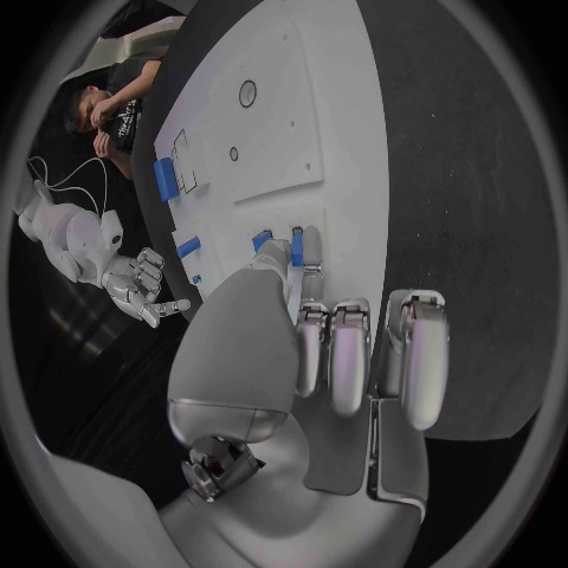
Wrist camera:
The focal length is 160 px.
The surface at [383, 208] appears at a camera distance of 11 cm.
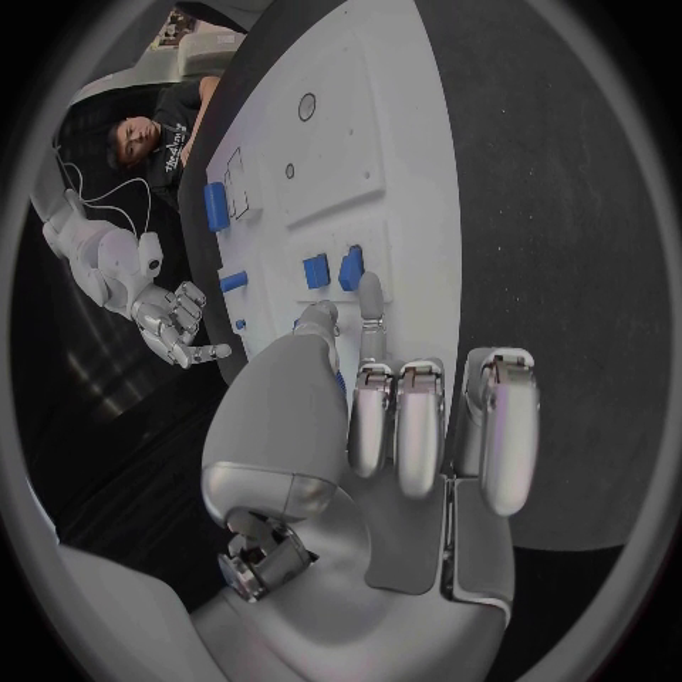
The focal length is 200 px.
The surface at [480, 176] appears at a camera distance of 9 cm.
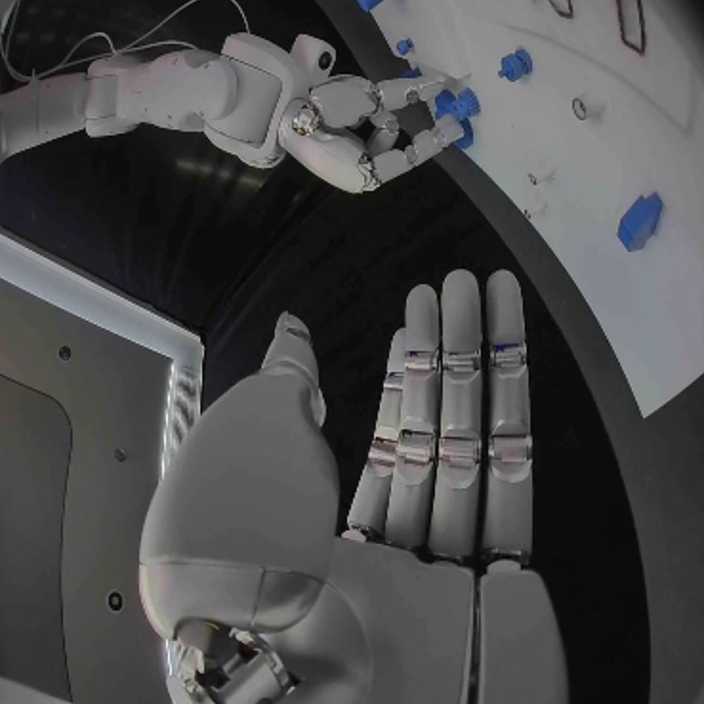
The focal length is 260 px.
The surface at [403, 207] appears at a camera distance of 82 cm.
